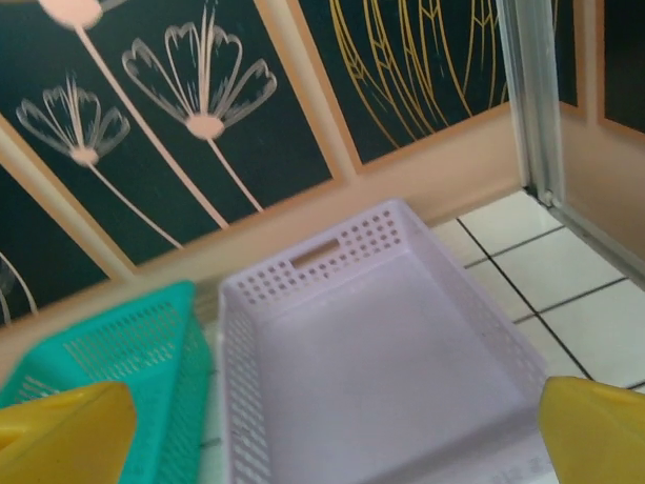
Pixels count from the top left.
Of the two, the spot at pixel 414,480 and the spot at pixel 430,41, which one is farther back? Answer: The spot at pixel 430,41 is further.
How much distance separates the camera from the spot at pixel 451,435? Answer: The depth is 35.4cm.
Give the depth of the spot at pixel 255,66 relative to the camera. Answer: Maybe 47.5cm.
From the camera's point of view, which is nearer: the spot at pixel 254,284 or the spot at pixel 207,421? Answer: It looks like the spot at pixel 207,421 is nearer.
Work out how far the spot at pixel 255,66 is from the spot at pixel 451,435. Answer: 42.9cm
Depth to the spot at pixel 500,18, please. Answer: Looks like 48.2cm.
